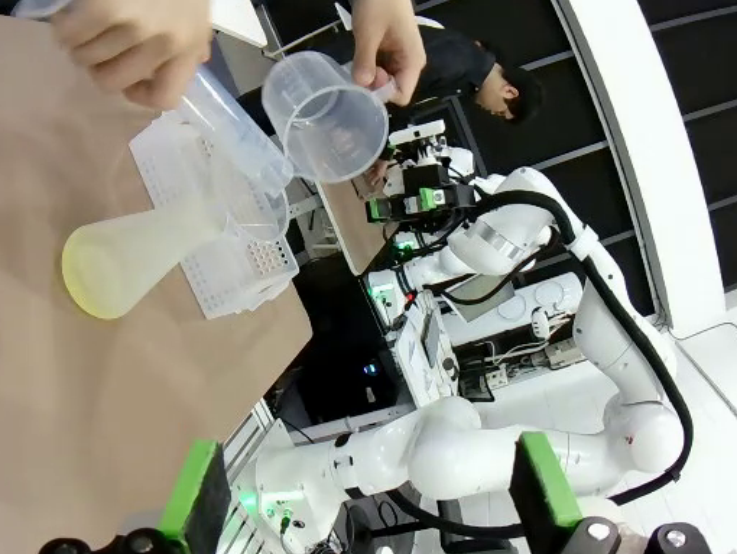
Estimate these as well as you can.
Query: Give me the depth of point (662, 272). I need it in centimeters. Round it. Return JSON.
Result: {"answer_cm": 434}
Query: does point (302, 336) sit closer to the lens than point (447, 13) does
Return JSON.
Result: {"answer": true}
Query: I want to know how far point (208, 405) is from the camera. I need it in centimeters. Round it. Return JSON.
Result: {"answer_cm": 63}
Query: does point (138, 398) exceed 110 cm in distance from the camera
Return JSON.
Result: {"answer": false}
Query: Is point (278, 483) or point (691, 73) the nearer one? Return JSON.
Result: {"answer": "point (278, 483)"}
